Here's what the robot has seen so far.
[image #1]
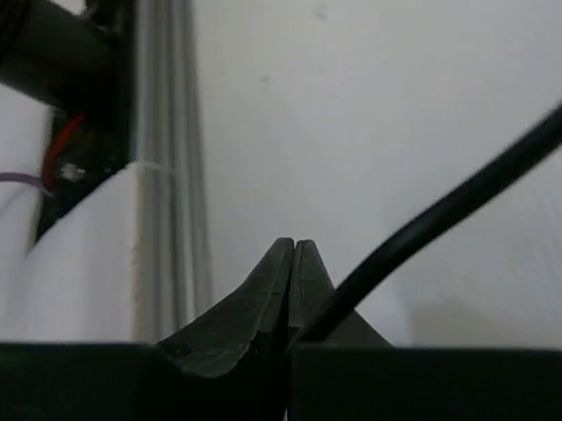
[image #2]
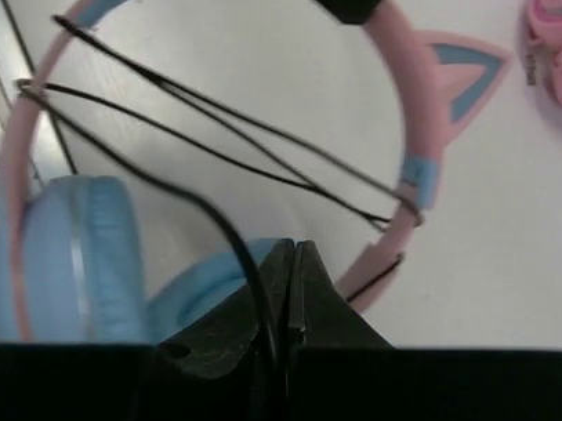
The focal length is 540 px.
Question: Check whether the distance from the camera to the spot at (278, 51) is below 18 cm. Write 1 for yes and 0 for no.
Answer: 0

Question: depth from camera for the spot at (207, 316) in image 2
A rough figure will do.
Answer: 9 cm

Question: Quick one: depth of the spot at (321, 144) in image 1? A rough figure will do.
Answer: 21 cm

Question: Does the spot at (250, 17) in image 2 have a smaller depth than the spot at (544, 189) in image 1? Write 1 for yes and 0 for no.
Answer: 0

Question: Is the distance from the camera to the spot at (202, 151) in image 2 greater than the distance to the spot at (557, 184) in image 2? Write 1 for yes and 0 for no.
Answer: 0

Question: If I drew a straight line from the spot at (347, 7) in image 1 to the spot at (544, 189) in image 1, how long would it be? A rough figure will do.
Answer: 13 cm

